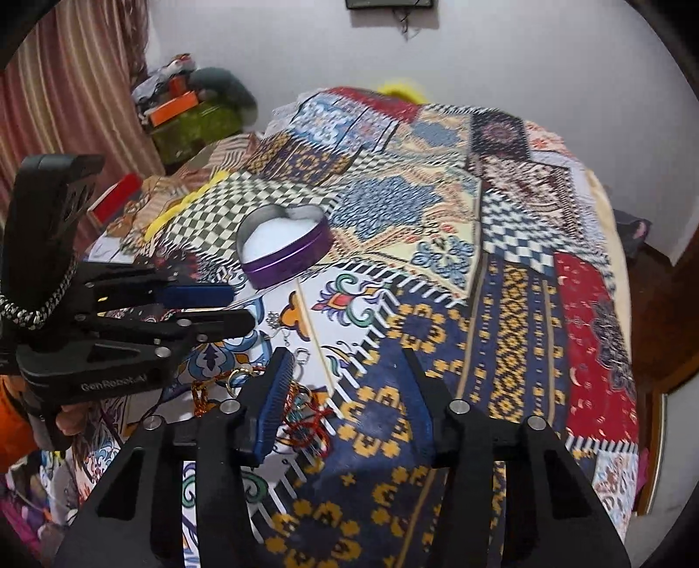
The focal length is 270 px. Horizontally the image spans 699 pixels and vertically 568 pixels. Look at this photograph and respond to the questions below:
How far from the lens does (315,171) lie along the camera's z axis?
0.44 m

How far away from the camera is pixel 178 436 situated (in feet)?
0.21

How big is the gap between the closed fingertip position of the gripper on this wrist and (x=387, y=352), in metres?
0.04

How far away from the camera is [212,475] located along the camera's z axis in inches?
1.94

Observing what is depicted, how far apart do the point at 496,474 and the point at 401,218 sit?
244 mm

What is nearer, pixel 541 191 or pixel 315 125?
pixel 541 191

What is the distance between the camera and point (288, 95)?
125.4 cm

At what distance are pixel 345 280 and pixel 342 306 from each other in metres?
0.02

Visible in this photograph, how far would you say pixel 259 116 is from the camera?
1.42m

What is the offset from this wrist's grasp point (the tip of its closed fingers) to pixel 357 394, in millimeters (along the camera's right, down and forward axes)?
(8, 22, 14)

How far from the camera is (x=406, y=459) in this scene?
0.12 metres

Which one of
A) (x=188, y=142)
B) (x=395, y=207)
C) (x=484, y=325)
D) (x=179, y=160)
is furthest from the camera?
(x=179, y=160)

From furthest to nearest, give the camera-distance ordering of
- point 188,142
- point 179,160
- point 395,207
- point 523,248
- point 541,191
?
point 179,160
point 188,142
point 541,191
point 395,207
point 523,248

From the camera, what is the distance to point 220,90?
3.728 feet

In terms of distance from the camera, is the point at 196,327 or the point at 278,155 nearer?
the point at 196,327

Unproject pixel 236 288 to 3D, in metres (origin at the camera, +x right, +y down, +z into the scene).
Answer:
(-0.107, -0.001, 0.264)

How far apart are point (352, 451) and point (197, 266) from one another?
27.7cm

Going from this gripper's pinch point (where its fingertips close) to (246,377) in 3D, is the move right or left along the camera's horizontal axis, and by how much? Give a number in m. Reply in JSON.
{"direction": "left", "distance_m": 0.060}

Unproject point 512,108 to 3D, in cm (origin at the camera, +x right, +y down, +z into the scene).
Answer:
(80.6, -84.8, 85.5)

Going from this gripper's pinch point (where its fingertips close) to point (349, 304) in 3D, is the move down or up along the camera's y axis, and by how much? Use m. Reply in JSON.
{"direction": "up", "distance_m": 0.026}

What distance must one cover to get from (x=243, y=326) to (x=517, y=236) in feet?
0.92

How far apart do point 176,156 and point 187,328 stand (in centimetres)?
174.4

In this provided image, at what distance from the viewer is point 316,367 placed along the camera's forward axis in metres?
0.16

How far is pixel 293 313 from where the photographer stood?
18.9 cm

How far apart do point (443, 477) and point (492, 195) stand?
341mm

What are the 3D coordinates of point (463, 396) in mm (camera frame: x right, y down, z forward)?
(73, 64, 141)

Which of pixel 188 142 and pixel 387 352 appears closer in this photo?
pixel 387 352
